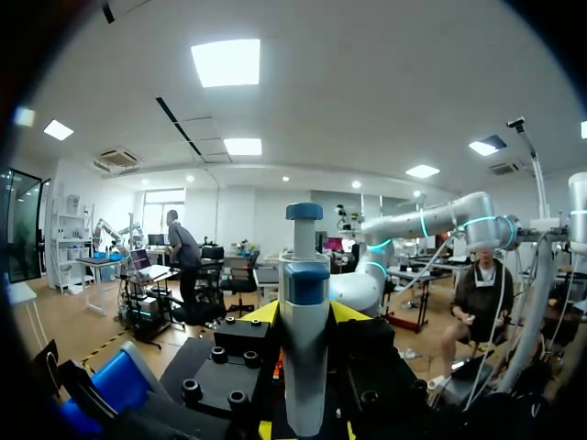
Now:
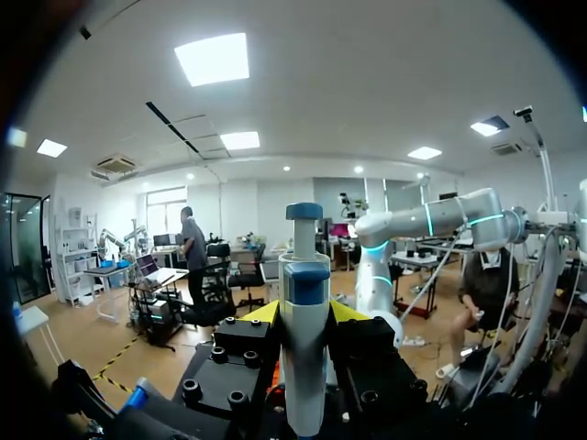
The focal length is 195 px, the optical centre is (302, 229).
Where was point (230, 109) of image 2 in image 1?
[236, 114]
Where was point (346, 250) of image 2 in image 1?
[339, 264]
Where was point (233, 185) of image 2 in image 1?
[231, 191]
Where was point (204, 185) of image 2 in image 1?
[203, 189]
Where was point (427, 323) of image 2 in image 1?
[418, 337]
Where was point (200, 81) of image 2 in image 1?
[211, 82]
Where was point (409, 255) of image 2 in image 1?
[402, 269]
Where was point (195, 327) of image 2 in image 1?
[183, 327]
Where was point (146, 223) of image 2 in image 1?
[142, 221]
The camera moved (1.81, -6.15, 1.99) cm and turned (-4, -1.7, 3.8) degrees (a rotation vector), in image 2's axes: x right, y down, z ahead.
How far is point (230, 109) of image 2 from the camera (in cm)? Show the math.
Same point in image 1: (236, 114)
Lens distortion: too large to triangulate
Estimated depth: about 190.1 cm
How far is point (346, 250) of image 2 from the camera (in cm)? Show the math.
Same point in image 1: (339, 264)
Lens distortion: small
Without the rotation = (339, 264) rotated by (4, 1.7, -3.8) degrees = (346, 248)
Shift in y = 248 - 250 = -2 px, too small to triangulate
Estimated depth: about 484.0 cm
